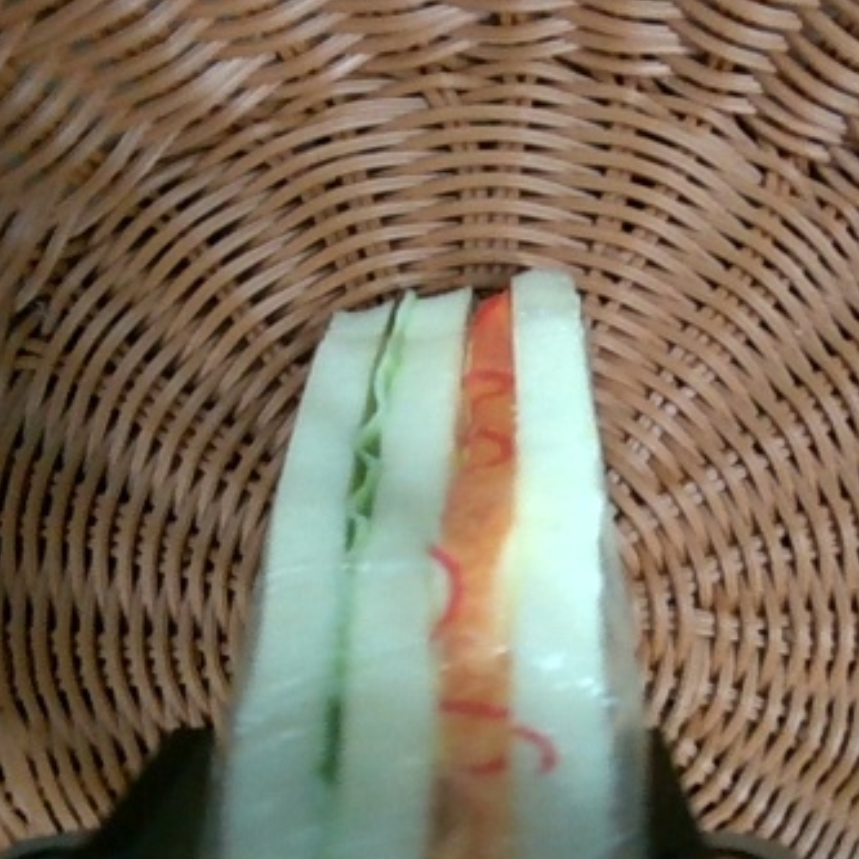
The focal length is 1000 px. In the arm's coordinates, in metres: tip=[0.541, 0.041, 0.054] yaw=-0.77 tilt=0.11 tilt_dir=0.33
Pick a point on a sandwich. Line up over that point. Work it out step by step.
Sandwich: at (426, 666)
Where the gripper would land: (422, 766)
Error right in the picture ≈ 0.001 m
Error up in the picture ≈ 0.023 m
Picture right, in the arm's axes = (cos(yaw), sin(yaw)) = (cos(-0.77), sin(-0.77)) = (0.718, -0.696)
Picture up, in the arm's axes = (-sin(yaw), cos(yaw)) = (0.696, 0.718)
Move = error right × picture right + error up × picture up = 0.001 × (0.718, -0.696) + 0.023 × (0.696, 0.718) = (0.017, 0.016) m
Target = tip + move = (0.541, 0.041) + (0.017, 0.016) = (0.558, 0.057) m
Distance to move = √(0.017² + 0.016²) = 0.023 m
Already lined up (within 0.02 m)? 0.023 ≥ 0.02, so no
